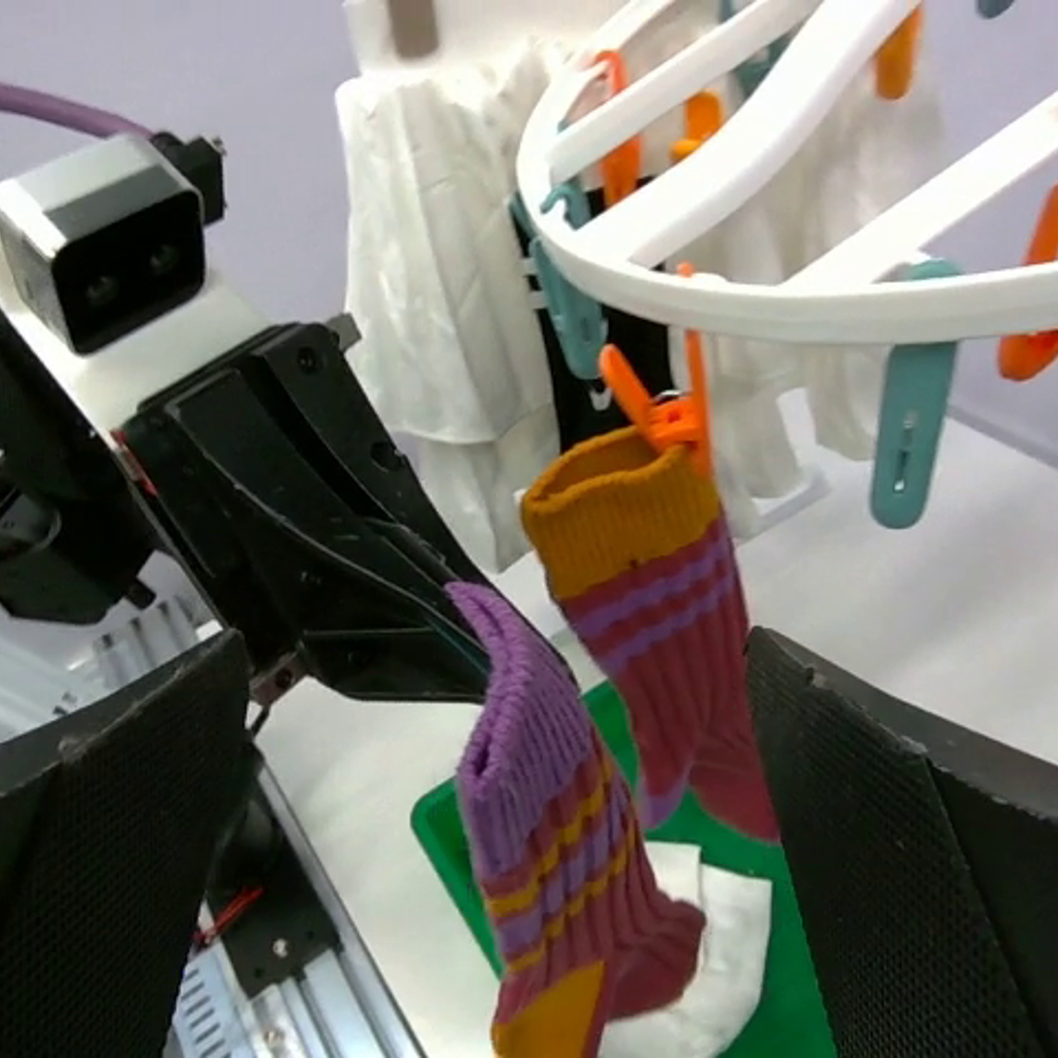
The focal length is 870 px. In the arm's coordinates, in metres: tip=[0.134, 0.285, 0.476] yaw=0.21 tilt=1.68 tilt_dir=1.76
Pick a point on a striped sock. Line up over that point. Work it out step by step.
Striped sock: at (541, 862)
Spot straight below the gripper: (536, 785)
Offset right in the image ≈ -0.003 m
Offset up in the image ≈ -0.006 m
Image right, in the arm's axes = (cos(yaw), sin(yaw)) = (cos(0.21), sin(0.21)) = (0.978, 0.208)
Image up, in the arm's axes = (-sin(yaw), cos(yaw)) = (-0.208, 0.978)
Move = offset right · image right + offset up · image up = -0.003 · (0.978, 0.208) + (-0.006) · (-0.208, 0.978) = (-0.002, -0.006) m
New position = tip + move = (0.134, 0.285) + (-0.002, -0.006) = (0.132, 0.279) m
Distance to move = √((-0.002)² + (-0.006)²) = 0.006 m
Lined up before the move (within 0.02 m)? 0.006 < 0.02, so yes
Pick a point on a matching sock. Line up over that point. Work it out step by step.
Matching sock: at (651, 583)
Spot straight below the gripper: (536, 785)
Offset right in the image ≈ 0.032 m
Offset up in the image ≈ 0.093 m
Image right, in the arm's axes = (cos(yaw), sin(yaw)) = (cos(0.21), sin(0.21)) = (0.978, 0.208)
Image up, in the arm's axes = (-sin(yaw), cos(yaw)) = (-0.208, 0.978)
Move = offset right · image right + offset up · image up = 0.032 · (0.978, 0.208) + 0.093 · (-0.208, 0.978) = (0.012, 0.098) m
New position = tip + move = (0.134, 0.285) + (0.012, 0.098) = (0.146, 0.383) m
Distance to move = √(0.012² + 0.098²) = 0.099 m
Lined up before the move (within 0.02 m)? 0.099 ≥ 0.02, so no
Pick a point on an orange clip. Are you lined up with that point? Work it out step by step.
Orange clip: at (651, 406)
Spot straight below the gripper: (536, 785)
Offset right in the image ≈ 0.039 m
Offset up in the image ≈ 0.127 m
Image right, in the arm's axes = (cos(yaw), sin(yaw)) = (cos(0.21), sin(0.21)) = (0.978, 0.208)
Image up, in the arm's axes = (-sin(yaw), cos(yaw)) = (-0.208, 0.978)
Move = offset right · image right + offset up · image up = 0.039 · (0.978, 0.208) + 0.127 · (-0.208, 0.978) = (0.012, 0.132) m
New position = tip + move = (0.134, 0.285) + (0.012, 0.132) = (0.146, 0.417) m
Distance to move = √(0.012² + 0.132²) = 0.133 m
Lined up (within 0.02 m)? 0.133 ≥ 0.02, so no
